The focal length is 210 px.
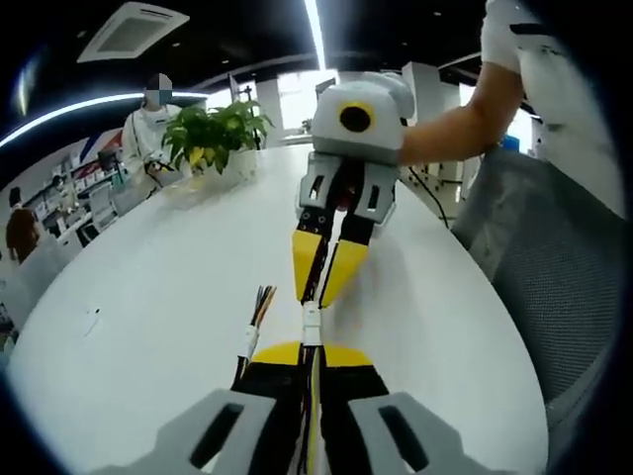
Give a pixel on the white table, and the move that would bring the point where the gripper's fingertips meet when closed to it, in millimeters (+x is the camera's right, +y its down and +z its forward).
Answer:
(148, 297), offset (-241, 25, 105)

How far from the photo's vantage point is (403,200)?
41.7cm

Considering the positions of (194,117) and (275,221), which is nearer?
(275,221)

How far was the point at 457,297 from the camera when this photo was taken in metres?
0.186

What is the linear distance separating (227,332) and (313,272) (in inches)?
4.61

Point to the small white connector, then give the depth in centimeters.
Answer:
(311, 322), 13.1 centimeters

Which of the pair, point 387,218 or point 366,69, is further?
point 366,69

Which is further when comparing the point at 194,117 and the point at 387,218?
the point at 194,117

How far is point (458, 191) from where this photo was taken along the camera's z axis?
2733mm

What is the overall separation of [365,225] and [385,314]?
9.6cm

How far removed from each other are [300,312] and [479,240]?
27.8cm

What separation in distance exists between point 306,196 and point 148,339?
239 mm

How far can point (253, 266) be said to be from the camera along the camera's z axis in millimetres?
274

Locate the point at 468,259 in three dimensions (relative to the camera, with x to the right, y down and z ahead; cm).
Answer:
(21.6, 1.9, 23.4)

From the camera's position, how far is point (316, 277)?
14.9 cm

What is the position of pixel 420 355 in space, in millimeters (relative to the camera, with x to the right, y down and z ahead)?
(90, 93, 142)

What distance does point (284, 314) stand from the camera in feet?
0.661

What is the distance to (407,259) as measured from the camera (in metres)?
0.252

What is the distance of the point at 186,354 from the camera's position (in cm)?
15.9
